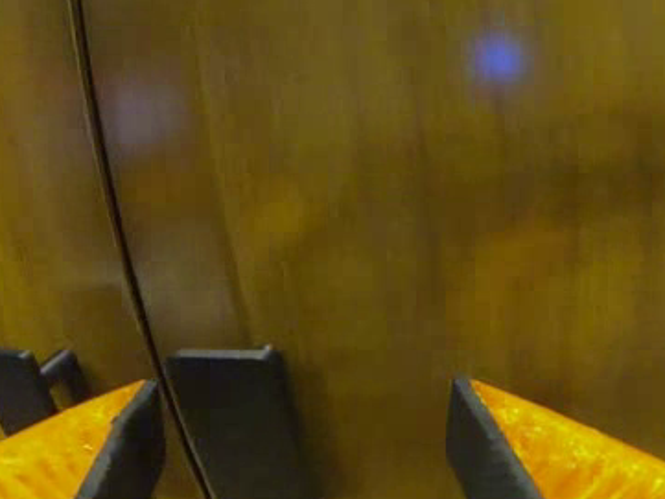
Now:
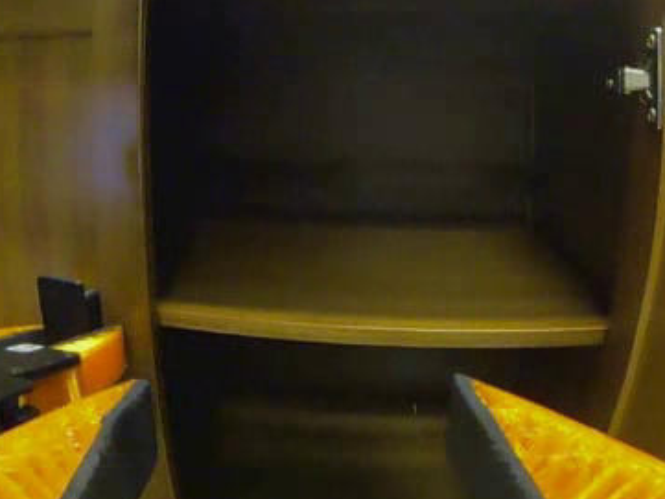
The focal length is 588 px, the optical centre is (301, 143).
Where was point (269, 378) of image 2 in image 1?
hidden
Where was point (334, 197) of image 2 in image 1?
hidden
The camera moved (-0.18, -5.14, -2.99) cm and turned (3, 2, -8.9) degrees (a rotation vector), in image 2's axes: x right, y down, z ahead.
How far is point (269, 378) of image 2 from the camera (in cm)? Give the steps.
Match in image 1: hidden, so can't triangulate
Depth by eye ≈ 70.4 cm
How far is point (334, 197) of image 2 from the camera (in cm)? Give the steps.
Match in image 1: hidden, so can't triangulate
Depth by eye ≈ 64.9 cm
